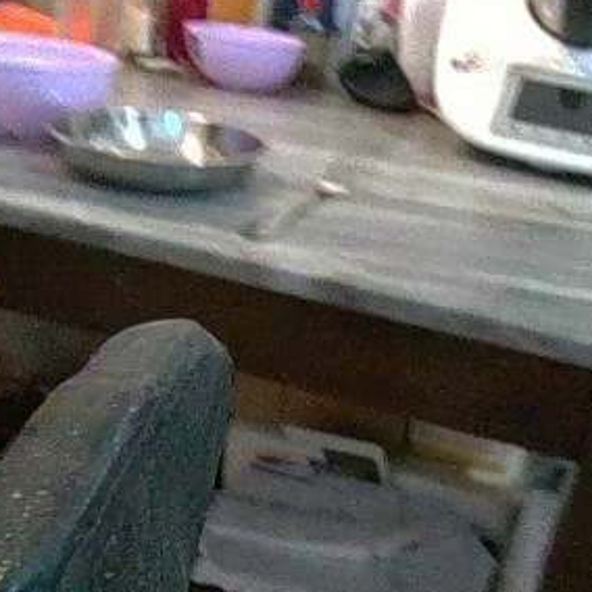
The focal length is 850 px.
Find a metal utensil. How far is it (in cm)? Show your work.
Location: (117, 157)
Opposite edges: (60, 144), (258, 155)
Size in pixels = √((258 − 60)² + (155 − 144)²) = 198 px
Real size ≈ 13.6 cm
Distance = focal length × real size / size in pixels = 850 × 13.6 / 198 = 58.4 cm
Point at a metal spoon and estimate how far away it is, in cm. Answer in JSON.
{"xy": [330, 188], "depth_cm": 62.6}
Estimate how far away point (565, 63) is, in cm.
81.2
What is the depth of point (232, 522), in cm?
93.0
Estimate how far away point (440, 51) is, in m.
0.835
